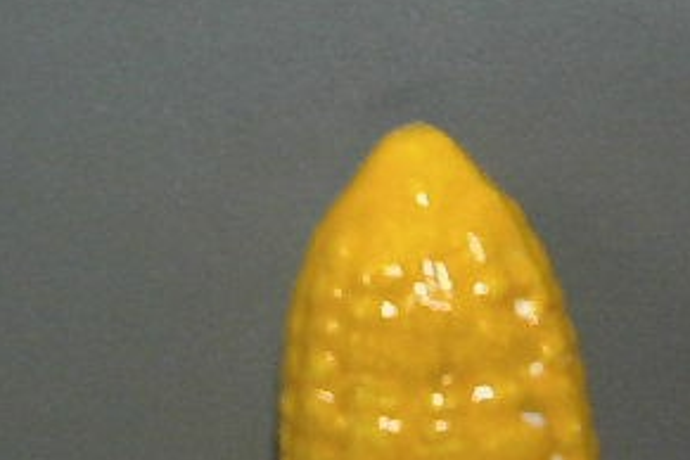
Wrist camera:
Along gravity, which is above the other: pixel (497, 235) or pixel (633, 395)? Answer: pixel (497, 235)
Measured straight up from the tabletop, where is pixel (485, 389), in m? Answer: ~0.04 meters
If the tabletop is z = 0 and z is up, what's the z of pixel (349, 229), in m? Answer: ~0.03 meters
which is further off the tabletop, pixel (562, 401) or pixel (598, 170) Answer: pixel (562, 401)
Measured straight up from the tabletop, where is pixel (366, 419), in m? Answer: ~0.04 meters
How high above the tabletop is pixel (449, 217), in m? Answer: ~0.03 meters
